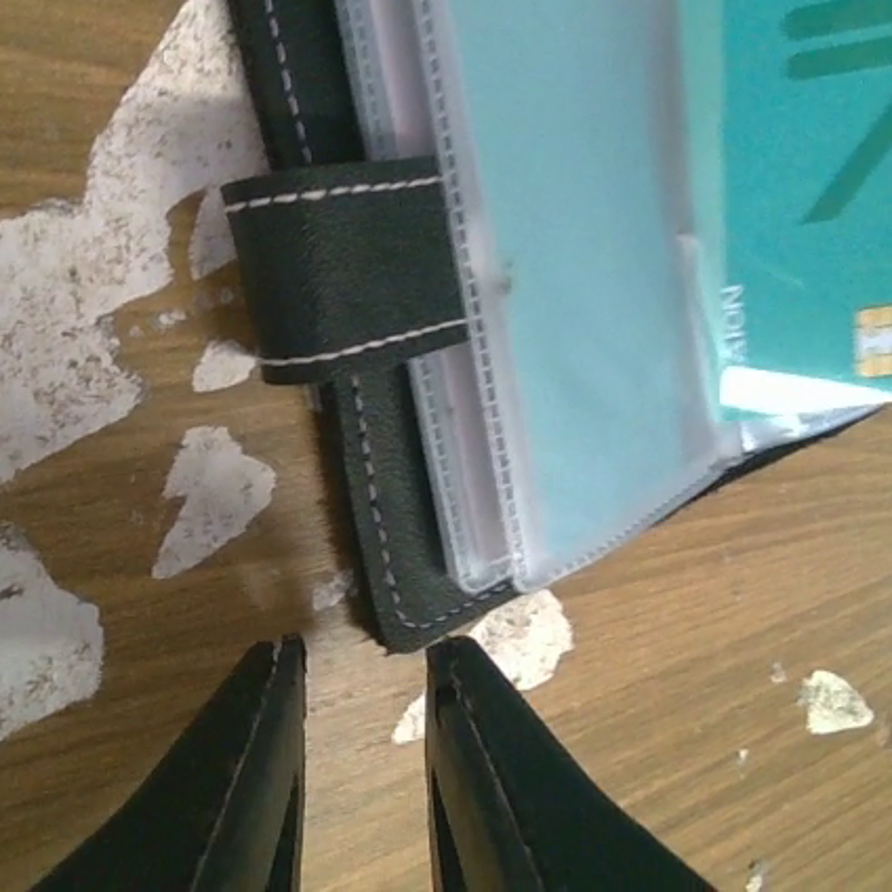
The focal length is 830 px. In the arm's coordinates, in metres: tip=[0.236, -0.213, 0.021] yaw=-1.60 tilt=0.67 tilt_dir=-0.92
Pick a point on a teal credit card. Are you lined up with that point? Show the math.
Teal credit card: at (859, 13)
Where the gripper would land if it went straight down: (310, 657)
Gap right in the picture ≈ 0.069 m
Gap up in the picture ≈ 0.084 m
Picture right, in the arm's axes = (cos(yaw), sin(yaw)) = (cos(-1.60), sin(-1.60)) = (-0.029, -1.000)
Picture up, in the arm's axes = (-sin(yaw), cos(yaw)) = (1.000, -0.029)
Move = gap right · picture right + gap up · picture up = 0.069 · (-0.029, -1.000) + 0.084 · (1.000, -0.029) = (0.082, -0.071) m
Target = tip + move = (0.236, -0.213) + (0.082, -0.071) = (0.318, -0.284) m
Length of the move = √(0.082² + (-0.071)²) = 0.108 m
Lined up (within 0.02 m)? 0.108 ≥ 0.02, so no
